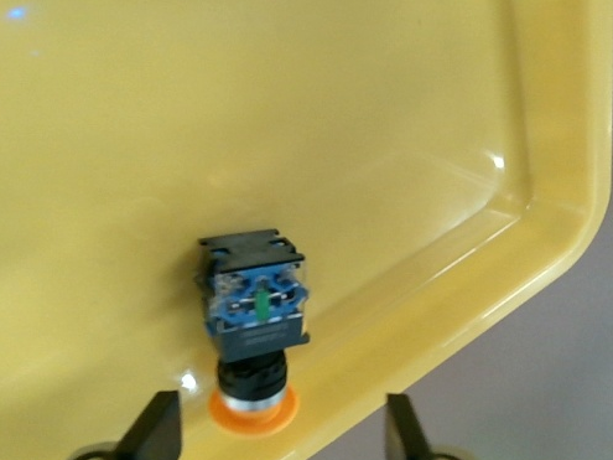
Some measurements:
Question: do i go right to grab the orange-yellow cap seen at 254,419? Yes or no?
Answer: no

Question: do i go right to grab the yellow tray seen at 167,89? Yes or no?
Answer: no

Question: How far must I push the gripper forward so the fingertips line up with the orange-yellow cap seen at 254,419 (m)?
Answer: About 0.035 m.

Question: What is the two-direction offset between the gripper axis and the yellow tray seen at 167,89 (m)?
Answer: Left 0.040 m / up 0.110 m.

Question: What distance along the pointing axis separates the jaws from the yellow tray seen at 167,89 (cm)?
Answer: About 1.0 cm.

